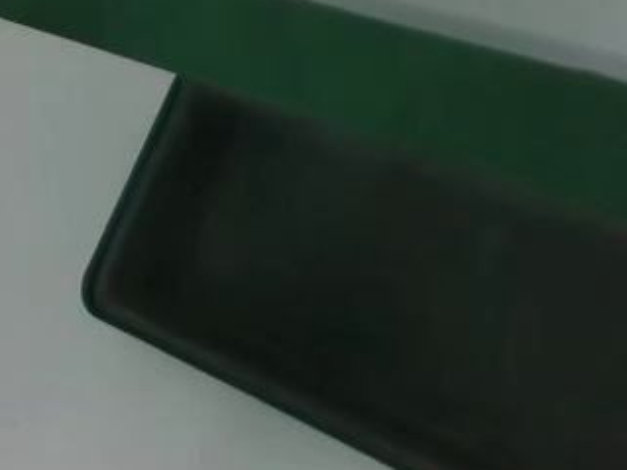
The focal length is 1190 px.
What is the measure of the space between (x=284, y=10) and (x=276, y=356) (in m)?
0.090

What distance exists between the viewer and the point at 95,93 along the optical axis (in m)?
0.307

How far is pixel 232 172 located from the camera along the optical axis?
267 mm

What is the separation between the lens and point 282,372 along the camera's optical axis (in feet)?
0.815

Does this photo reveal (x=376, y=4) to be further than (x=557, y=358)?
Yes

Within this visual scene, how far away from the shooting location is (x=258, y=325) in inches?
10.00

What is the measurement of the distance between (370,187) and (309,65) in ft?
0.242

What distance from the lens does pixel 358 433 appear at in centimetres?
23.9

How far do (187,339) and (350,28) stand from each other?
103mm

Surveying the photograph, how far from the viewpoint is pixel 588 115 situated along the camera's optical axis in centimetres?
15.9

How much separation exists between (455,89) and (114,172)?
0.147 metres

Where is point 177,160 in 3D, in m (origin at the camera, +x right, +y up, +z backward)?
(-0.031, 0.017, -0.271)

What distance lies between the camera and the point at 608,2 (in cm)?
23.9

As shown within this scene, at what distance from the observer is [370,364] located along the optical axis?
0.240m

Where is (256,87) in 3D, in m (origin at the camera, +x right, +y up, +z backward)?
(-0.009, 0.023, -0.184)

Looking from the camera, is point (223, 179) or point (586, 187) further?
point (223, 179)

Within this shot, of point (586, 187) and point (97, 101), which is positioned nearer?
point (586, 187)

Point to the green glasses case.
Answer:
(502, 333)
